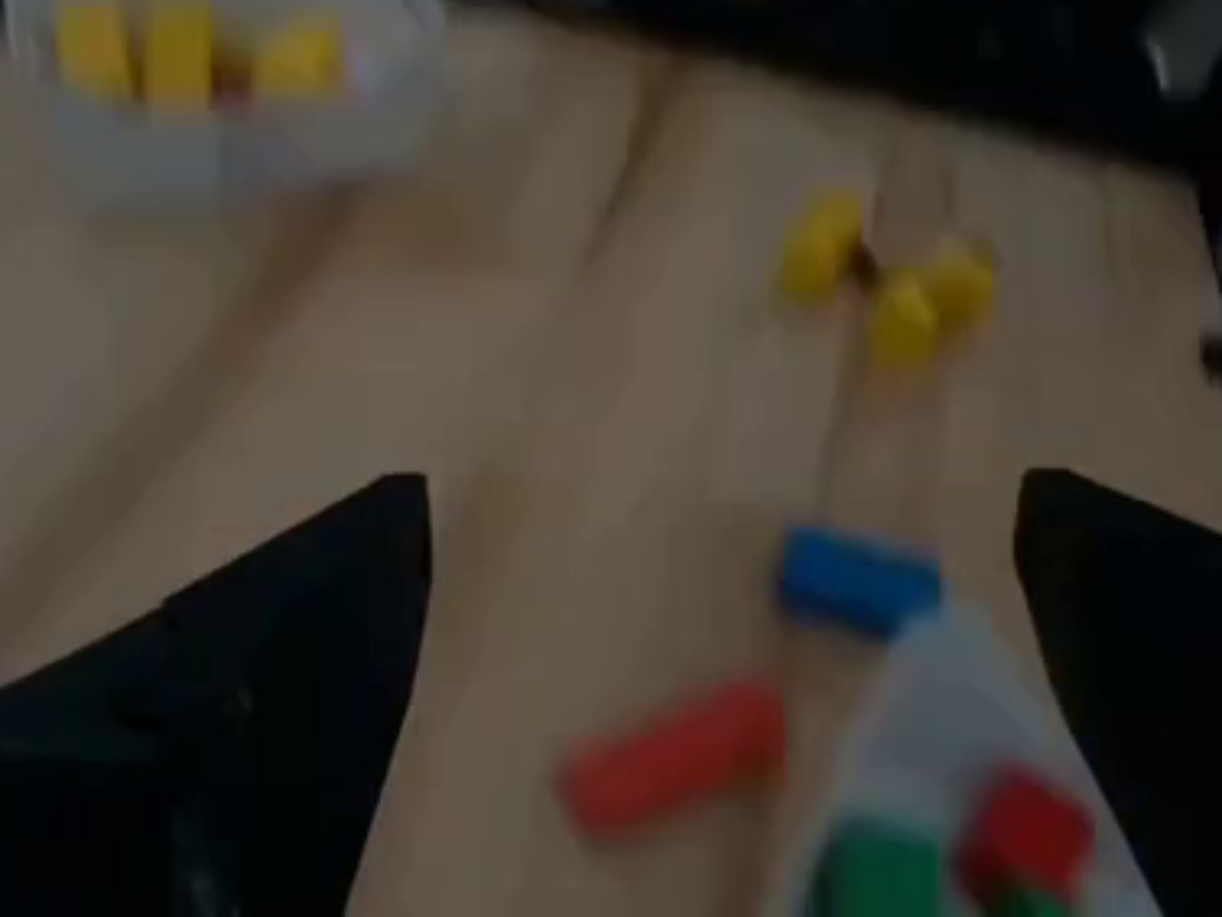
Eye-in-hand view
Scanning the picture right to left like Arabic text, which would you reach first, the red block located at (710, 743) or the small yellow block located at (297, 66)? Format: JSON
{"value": "the red block"}
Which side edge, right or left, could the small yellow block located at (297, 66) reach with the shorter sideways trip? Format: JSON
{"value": "left"}
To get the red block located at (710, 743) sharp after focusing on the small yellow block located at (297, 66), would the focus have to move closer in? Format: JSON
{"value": "yes"}
